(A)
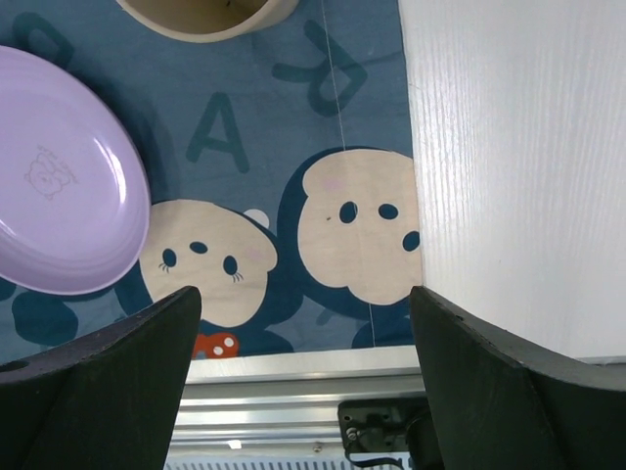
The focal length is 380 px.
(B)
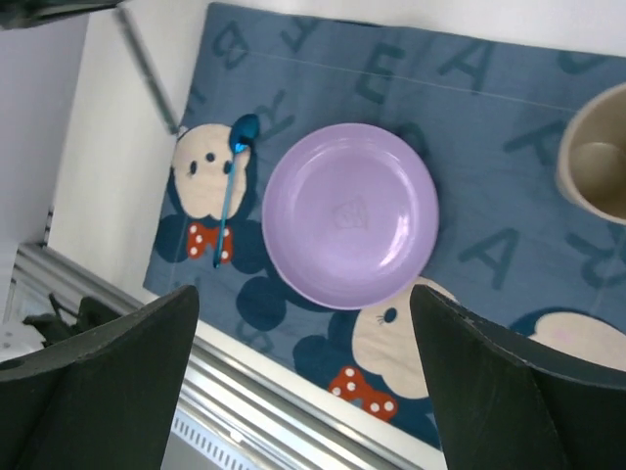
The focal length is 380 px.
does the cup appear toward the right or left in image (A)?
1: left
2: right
1
